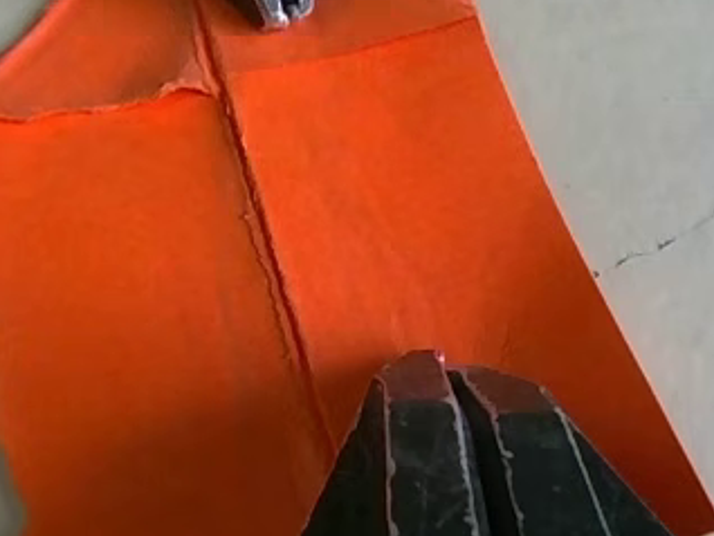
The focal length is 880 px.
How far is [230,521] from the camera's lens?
0.312 feet

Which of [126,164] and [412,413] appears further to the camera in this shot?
[126,164]

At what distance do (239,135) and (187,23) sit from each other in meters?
0.019

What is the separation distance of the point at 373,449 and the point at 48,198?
59 mm

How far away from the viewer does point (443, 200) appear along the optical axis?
11.7 centimetres

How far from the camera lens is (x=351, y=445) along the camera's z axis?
0.077m

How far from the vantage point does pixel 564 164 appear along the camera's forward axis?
118 mm

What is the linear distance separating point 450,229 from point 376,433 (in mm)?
46

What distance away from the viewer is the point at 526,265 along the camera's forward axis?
11.4 centimetres

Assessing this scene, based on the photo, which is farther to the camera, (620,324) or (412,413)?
(620,324)

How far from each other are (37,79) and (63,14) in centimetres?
1.1

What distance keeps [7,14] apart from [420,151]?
58 millimetres

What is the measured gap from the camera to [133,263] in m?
0.108

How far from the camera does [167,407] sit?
3.91 inches

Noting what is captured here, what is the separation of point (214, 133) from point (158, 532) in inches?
2.02

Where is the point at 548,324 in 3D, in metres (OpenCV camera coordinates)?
(0.024, 0.007, 0.111)

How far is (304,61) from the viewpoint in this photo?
0.122 meters

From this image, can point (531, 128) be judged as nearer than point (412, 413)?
No

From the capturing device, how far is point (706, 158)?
119mm

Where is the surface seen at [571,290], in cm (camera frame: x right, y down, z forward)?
(2.8, 0.3, 11.2)

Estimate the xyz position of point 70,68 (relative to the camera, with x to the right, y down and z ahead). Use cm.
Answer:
(-3.8, -2.6, 11.7)
